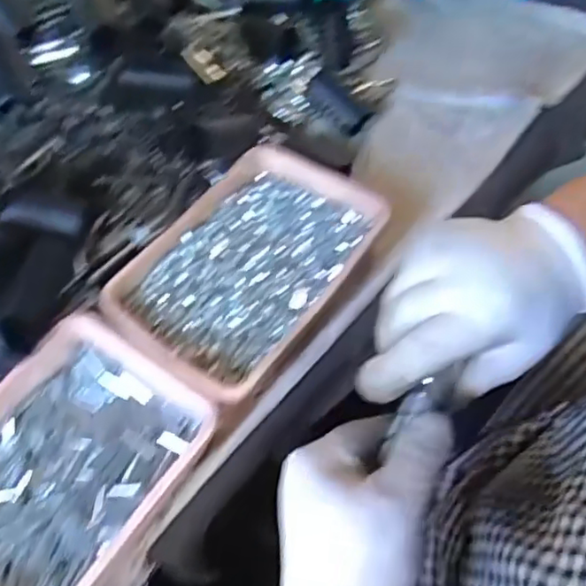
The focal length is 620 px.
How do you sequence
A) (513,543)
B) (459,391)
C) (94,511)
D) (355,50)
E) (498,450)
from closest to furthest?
(513,543) → (459,391) → (94,511) → (498,450) → (355,50)

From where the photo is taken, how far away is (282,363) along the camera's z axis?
1.463ft

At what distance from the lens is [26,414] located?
42.7 cm

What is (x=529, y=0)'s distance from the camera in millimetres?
696

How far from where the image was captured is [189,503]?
414 millimetres

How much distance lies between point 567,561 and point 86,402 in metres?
0.314

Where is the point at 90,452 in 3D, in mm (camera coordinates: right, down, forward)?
(-140, 109, 420)

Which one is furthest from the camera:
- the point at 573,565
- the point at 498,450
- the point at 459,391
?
the point at 498,450

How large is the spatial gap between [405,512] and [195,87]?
15.89 inches

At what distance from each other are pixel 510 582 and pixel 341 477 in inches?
3.39

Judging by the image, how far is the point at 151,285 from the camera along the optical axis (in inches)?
18.75

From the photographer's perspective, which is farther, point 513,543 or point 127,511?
point 127,511

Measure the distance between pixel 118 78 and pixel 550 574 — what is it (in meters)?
0.467

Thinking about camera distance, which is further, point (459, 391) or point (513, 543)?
point (459, 391)

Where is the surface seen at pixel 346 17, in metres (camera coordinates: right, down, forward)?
(0.055, -0.293, 0.646)

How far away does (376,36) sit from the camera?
0.647 m

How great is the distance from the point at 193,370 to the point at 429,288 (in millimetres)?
174

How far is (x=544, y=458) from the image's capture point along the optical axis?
1.281 feet

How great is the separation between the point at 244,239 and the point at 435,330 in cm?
23.4

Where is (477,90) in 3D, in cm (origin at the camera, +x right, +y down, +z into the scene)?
(18.1, -20.3, 62.2)

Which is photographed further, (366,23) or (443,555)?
(366,23)

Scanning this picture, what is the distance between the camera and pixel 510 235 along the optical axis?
1.154 feet

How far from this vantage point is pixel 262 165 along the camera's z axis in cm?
53.4
